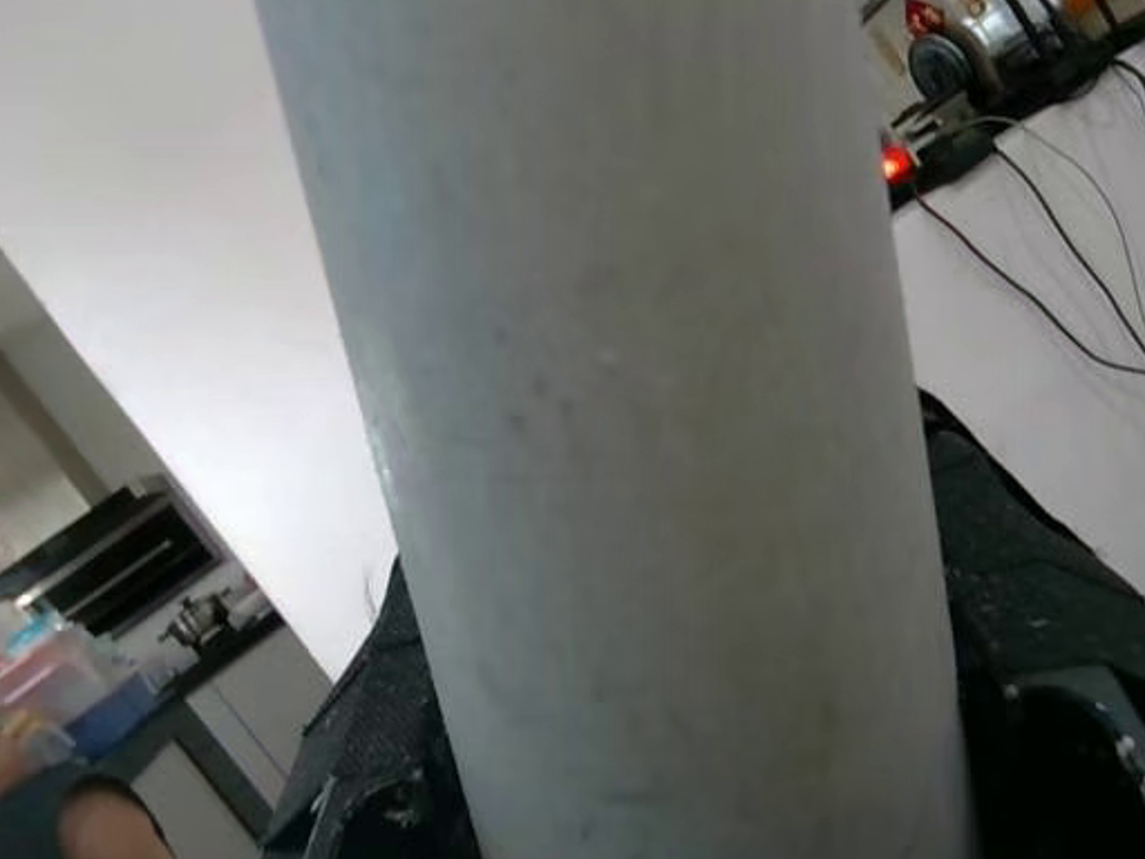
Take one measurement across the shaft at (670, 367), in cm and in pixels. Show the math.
Real span ≈ 3.5 cm
Opposite edges: (365, 418), (904, 328)
Span in pixels = √((904 − 365)² + (418 − 328)²) = 546 px
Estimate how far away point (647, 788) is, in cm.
5.4
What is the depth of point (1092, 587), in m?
0.064
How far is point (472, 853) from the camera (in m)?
0.062
